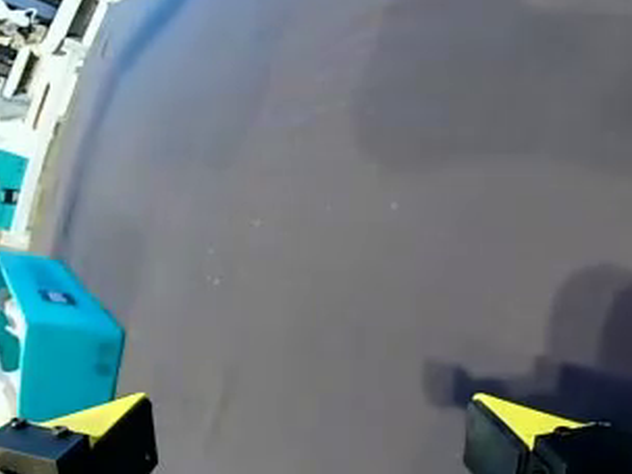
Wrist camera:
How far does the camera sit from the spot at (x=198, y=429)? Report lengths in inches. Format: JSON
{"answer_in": 15.9}
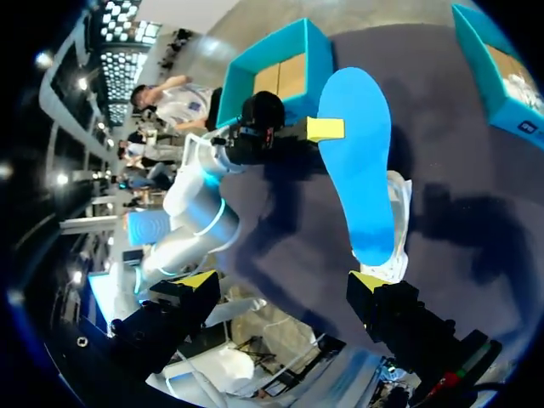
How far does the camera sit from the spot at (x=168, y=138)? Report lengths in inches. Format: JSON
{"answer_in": 133.3}
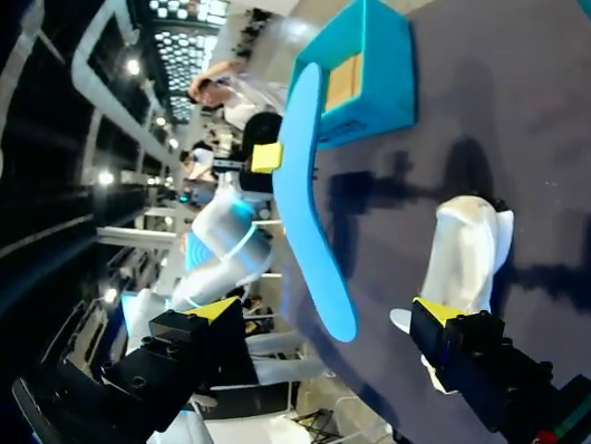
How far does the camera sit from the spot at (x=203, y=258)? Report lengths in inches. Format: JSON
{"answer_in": 119.6}
